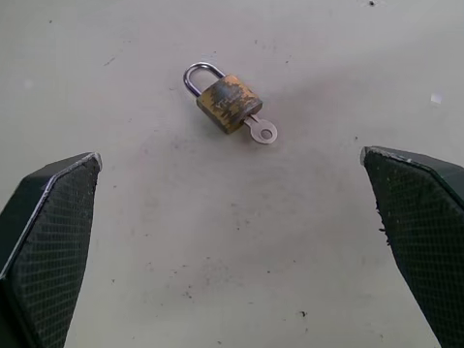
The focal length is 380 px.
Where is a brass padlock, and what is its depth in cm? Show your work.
Location: (228, 102)
Edges: (214, 121), (247, 88)
Size in pixels = sqrt((247 - 214)**2 + (121 - 88)**2) = 47 px
Physical size ~ 2.4 cm
Depth = focal length * physical size / size in pixels = 380 * 2.4 / 47 = 19.4 cm
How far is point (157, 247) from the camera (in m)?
0.164
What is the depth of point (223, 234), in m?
0.167
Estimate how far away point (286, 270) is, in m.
0.153
